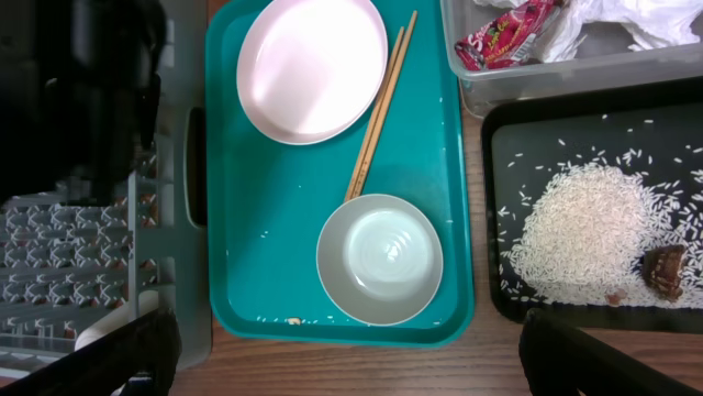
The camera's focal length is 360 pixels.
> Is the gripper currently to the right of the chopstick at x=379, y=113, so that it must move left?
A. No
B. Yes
A. No
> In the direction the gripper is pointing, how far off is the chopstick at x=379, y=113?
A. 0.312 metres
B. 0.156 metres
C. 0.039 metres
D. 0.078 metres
A. 0.312 metres
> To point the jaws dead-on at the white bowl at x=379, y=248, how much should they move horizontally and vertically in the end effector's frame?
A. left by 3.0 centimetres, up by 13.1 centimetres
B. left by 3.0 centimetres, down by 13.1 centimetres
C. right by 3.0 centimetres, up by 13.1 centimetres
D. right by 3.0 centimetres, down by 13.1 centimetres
D. right by 3.0 centimetres, down by 13.1 centimetres
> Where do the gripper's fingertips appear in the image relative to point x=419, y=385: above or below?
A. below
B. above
B. above
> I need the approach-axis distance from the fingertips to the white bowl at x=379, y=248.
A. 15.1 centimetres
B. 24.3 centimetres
B. 24.3 centimetres
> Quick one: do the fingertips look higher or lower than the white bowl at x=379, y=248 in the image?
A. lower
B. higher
A. lower
